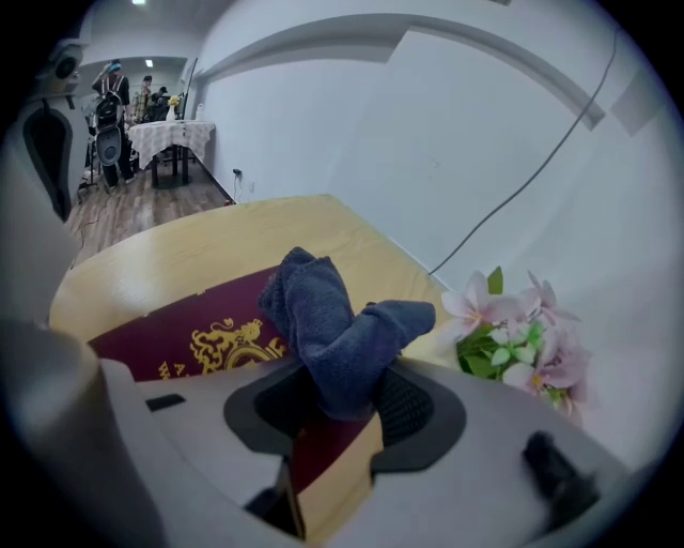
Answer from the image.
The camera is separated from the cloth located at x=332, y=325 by 9.2 centimetres.
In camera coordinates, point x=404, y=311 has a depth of 9.7 centimetres.
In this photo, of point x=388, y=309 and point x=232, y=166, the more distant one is point x=232, y=166.
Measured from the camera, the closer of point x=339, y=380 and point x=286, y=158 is point x=339, y=380.
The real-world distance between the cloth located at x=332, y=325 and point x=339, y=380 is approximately 3.0 centimetres.
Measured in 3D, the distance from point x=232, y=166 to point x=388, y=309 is 179.2 centimetres.
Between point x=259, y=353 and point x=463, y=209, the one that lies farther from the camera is point x=463, y=209.
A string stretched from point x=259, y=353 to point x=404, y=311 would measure 10.1 centimetres.
